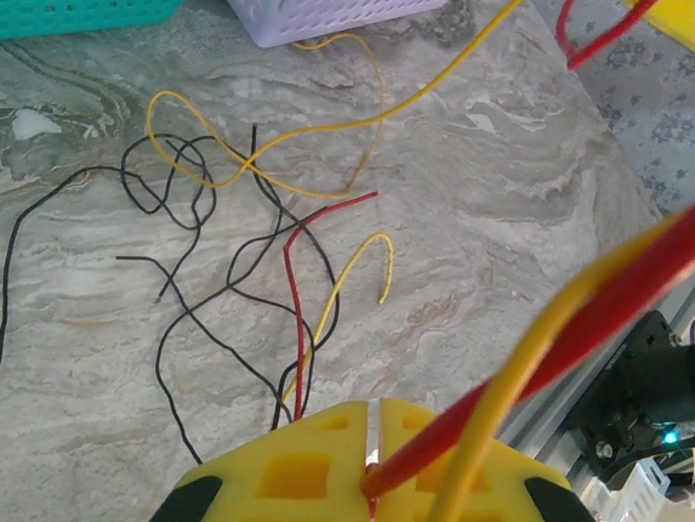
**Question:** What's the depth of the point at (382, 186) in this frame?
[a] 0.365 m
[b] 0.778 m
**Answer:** [a]

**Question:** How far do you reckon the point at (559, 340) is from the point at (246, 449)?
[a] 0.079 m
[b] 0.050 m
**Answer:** [b]

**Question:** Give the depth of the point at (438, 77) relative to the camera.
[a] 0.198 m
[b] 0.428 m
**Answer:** [b]

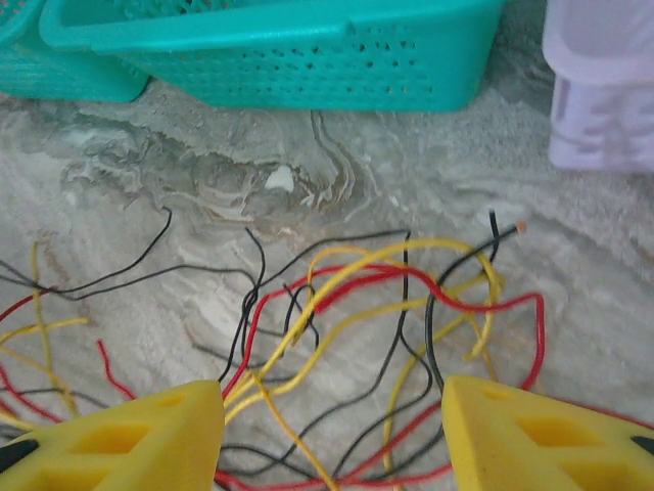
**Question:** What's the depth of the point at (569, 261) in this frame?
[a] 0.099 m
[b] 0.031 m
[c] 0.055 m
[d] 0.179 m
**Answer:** [d]

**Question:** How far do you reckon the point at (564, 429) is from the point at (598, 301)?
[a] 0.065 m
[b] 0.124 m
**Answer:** [b]

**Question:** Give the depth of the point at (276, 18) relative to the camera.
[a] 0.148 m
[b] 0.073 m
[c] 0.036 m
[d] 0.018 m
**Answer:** [a]

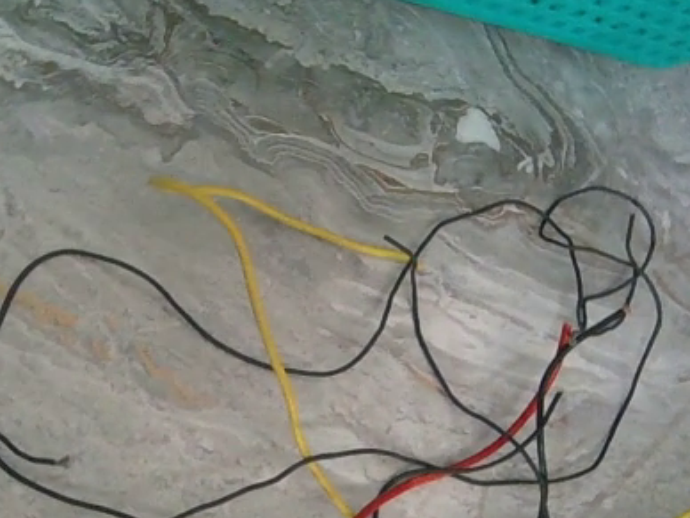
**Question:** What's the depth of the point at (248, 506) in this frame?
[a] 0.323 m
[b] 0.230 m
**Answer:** [b]

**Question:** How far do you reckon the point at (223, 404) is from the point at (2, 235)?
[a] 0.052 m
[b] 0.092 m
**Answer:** [b]

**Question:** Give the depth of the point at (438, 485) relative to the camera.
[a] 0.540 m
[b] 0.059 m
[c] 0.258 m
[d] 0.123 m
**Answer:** [c]

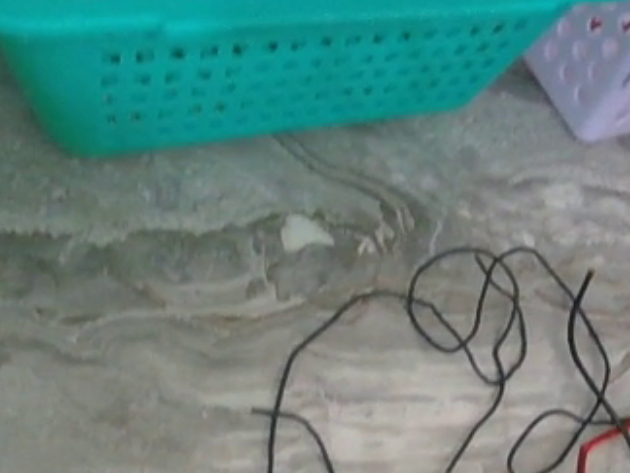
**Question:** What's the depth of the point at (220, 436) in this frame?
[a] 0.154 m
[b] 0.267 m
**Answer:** [b]

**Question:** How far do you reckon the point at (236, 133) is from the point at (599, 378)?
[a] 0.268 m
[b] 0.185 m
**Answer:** [b]

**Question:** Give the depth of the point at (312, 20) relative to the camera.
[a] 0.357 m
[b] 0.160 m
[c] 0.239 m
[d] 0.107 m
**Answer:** [c]

